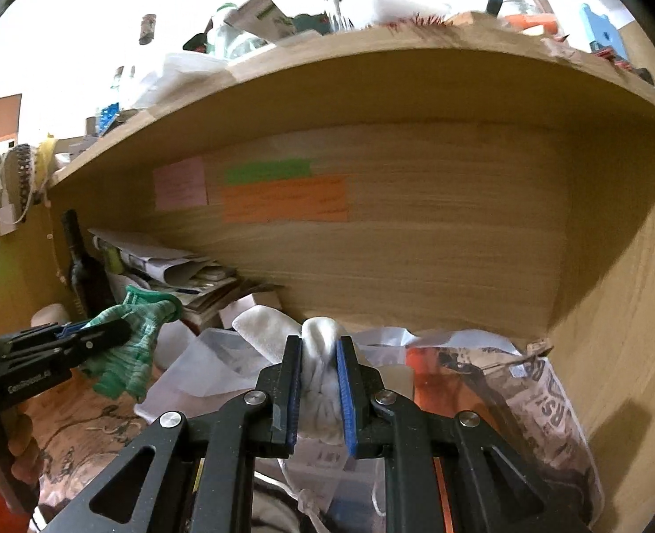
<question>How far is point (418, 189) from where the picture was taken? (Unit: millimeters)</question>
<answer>317 mm</answer>
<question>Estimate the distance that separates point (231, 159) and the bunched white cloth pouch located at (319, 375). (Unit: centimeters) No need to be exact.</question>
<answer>37 cm</answer>
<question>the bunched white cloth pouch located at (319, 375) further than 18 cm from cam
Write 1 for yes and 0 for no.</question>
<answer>0</answer>
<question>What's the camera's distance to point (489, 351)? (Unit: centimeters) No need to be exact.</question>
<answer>35 cm</answer>
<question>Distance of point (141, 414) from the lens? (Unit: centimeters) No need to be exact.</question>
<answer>19 cm</answer>
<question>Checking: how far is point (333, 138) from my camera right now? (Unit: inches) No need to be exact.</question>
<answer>13 in</answer>
